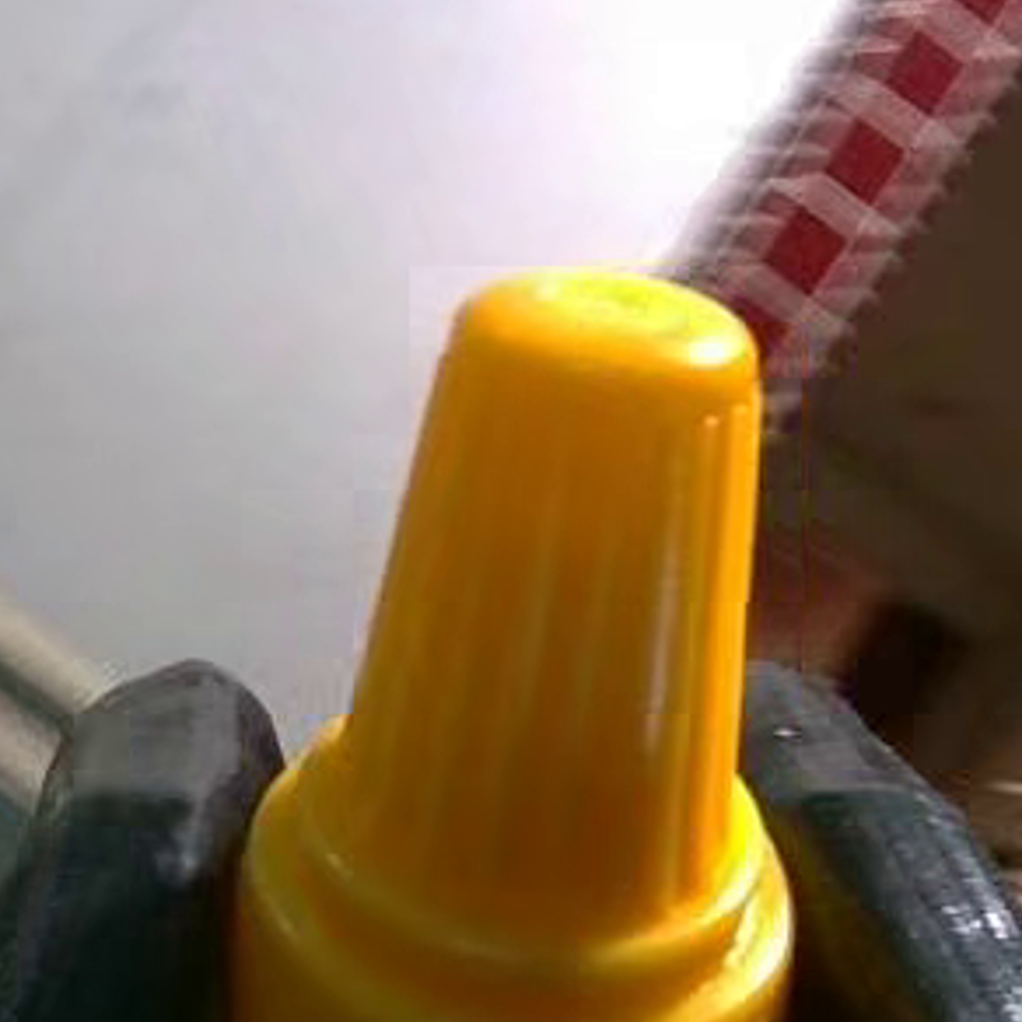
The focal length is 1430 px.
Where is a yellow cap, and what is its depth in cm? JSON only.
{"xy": [512, 911], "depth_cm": 6.3}
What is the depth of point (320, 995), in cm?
6.6
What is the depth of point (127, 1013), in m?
0.06
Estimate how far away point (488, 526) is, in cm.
6.1
